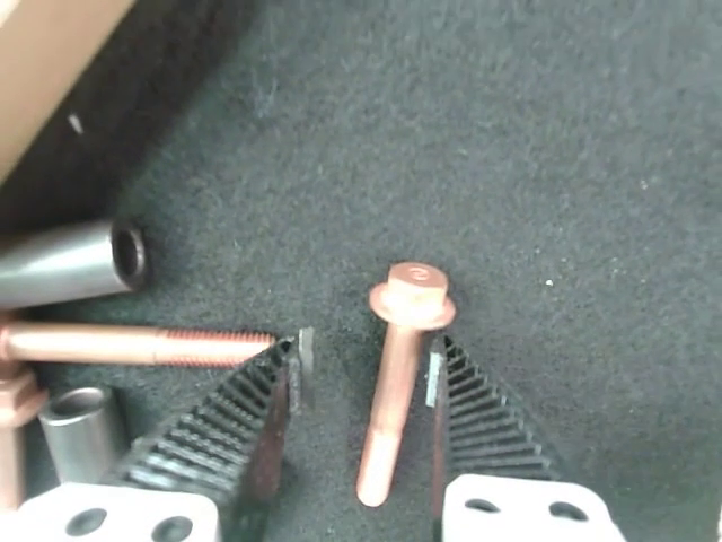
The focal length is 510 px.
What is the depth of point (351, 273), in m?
0.132
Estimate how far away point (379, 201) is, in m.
0.125
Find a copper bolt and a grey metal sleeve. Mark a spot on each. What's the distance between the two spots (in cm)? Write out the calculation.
Copper bolt: at (26, 341), depth ≈ 13.0 cm
Grey metal sleeve: at (96, 259), depth ≈ 11.7 cm
Gap in the image plane ≈ 3.2 cm
Depth gap = 13.0 - 11.7 = 1.3 cm
Total distance = √(gap in the image plane² + depth gap²) = √(3.2² + 1.3²) = 3.5 cm
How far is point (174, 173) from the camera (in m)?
0.123
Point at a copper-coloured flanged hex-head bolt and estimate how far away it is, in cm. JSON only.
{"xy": [412, 302], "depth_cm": 12.2}
